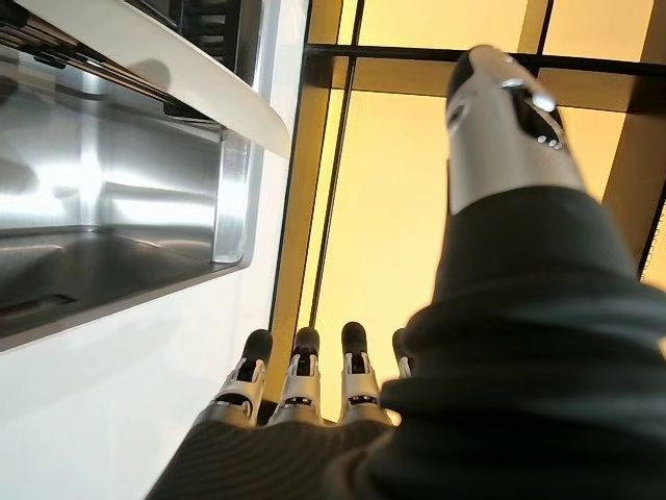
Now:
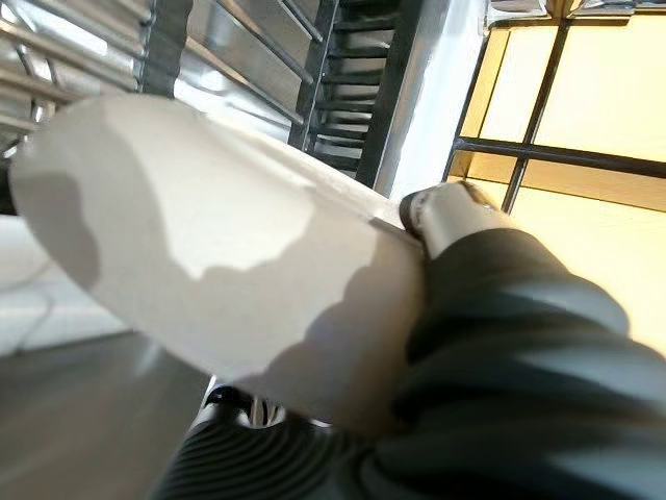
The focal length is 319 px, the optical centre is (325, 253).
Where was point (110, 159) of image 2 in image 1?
out of view
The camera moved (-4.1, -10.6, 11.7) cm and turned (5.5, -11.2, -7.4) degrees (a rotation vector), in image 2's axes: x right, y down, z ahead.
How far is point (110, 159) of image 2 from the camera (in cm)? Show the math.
Same point in image 1: out of view, so can't triangulate
Estimated depth ≈ 7.5 cm
